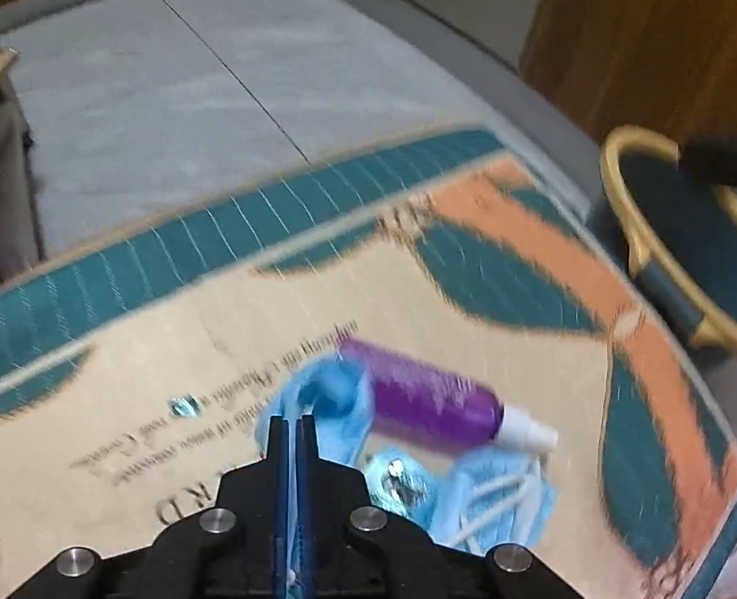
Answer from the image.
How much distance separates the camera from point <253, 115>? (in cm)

Relative to the camera, point <253, 115> sits at a depth of 71.7 centimeters.

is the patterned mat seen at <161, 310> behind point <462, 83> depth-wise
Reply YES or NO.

NO.

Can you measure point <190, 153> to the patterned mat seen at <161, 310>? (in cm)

The segment joining point <190, 153> and the patterned mat seen at <161, 310> has a length of 49.5 centimeters.

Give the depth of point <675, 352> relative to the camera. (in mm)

Point <675, 352> has a depth from the camera of 285 millimeters.

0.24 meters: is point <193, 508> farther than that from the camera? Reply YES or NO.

NO.

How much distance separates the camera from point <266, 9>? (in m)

Point <266, 9> appears at a camera distance of 0.999 meters.

